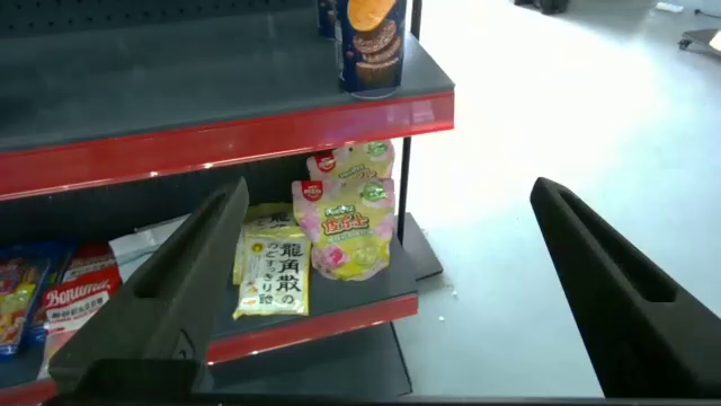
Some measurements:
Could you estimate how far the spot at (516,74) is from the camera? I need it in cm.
221.6 cm or so.

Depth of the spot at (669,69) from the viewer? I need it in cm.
225.9 cm or so.

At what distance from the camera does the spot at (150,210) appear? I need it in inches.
30.8 in or so.

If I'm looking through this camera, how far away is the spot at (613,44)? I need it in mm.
Around 2497 mm.

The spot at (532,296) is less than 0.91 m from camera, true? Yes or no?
no

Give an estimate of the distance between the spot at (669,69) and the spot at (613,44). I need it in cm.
About 39.1 cm.

